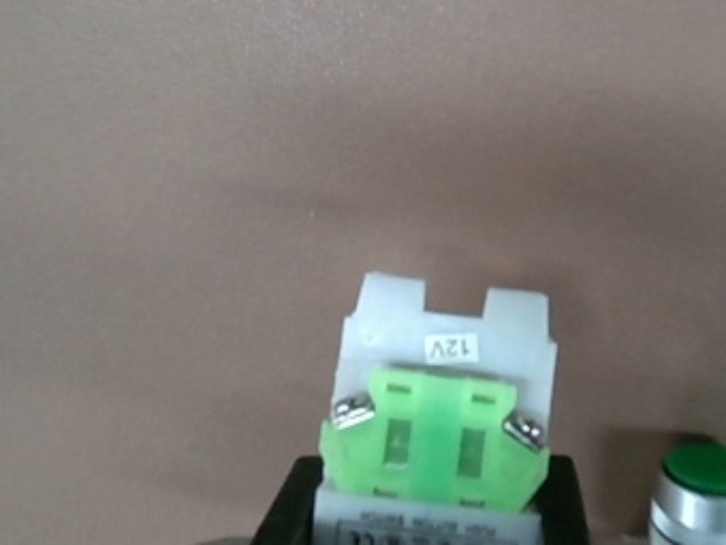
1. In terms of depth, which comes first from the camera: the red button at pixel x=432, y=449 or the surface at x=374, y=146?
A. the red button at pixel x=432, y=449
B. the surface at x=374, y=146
A. the red button at pixel x=432, y=449
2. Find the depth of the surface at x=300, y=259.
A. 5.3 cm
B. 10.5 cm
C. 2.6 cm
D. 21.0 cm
D. 21.0 cm
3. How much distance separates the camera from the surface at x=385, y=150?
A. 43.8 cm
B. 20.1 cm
B. 20.1 cm
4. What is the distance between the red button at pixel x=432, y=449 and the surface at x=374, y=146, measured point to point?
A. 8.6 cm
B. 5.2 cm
A. 8.6 cm
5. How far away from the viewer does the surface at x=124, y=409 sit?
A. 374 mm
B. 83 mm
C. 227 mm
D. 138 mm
C. 227 mm
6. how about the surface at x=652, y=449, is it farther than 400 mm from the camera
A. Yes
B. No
B. No
